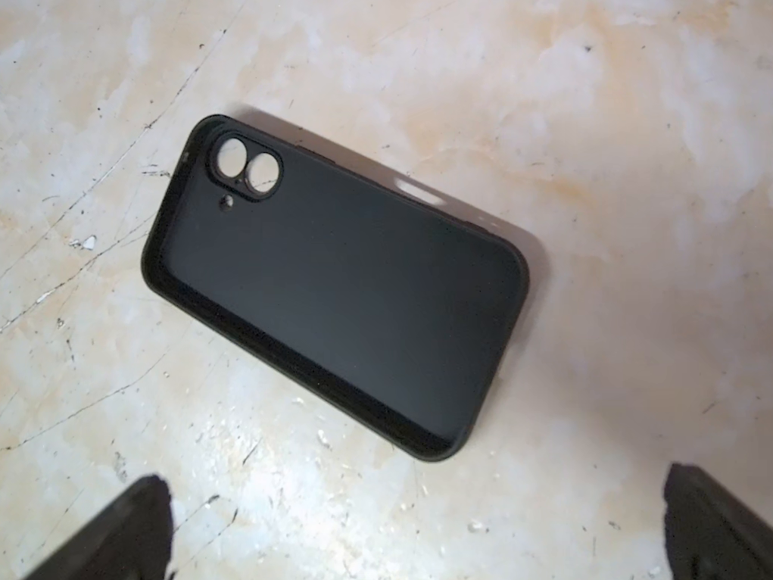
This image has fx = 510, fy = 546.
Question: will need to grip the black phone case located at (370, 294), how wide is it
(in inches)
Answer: Roughly 3.0in

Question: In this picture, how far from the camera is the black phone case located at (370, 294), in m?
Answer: Roughly 0.187m

